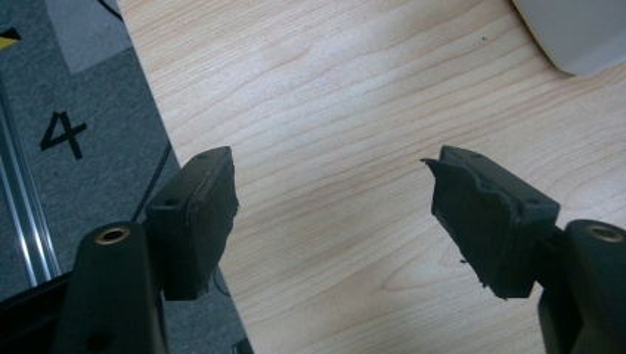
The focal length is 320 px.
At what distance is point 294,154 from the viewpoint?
0.556 feet

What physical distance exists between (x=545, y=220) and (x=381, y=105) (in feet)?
0.360

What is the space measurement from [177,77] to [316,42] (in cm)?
8.0

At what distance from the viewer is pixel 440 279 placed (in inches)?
6.18

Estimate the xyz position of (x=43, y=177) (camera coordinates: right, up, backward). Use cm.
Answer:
(-74.2, -0.1, -87.4)

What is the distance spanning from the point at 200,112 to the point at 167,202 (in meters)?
0.113

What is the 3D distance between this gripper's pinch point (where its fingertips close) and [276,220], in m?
0.068

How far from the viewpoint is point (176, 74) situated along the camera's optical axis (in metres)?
0.179

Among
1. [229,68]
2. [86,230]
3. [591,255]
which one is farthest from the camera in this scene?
[86,230]

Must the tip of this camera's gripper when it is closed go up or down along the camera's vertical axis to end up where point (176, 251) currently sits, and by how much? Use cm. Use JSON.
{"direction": "down", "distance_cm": 2.2}

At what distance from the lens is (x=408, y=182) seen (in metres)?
0.164

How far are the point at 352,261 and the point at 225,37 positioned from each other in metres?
0.141

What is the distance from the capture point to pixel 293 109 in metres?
0.172

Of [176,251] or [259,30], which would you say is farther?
[259,30]

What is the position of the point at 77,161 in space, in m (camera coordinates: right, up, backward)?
(-0.645, 0.043, -0.869)

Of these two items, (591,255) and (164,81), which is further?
(164,81)

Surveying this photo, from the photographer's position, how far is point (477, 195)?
0.086 meters

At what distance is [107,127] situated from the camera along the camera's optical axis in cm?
87.3

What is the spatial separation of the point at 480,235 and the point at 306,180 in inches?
3.77

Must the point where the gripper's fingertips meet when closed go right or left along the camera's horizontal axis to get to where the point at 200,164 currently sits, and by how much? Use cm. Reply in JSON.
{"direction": "left", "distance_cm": 3.8}

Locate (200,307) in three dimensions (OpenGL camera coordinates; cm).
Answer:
(-29.2, -33.7, -82.4)

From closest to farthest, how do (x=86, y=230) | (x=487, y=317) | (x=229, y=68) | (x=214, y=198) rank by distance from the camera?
(x=214, y=198) < (x=487, y=317) < (x=229, y=68) < (x=86, y=230)

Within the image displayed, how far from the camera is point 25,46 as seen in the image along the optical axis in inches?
36.59

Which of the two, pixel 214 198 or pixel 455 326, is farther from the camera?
pixel 455 326

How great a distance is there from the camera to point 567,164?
0.526ft

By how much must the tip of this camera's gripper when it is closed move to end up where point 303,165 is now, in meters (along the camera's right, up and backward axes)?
(-0.010, 0.001, -0.061)

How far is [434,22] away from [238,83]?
0.112m
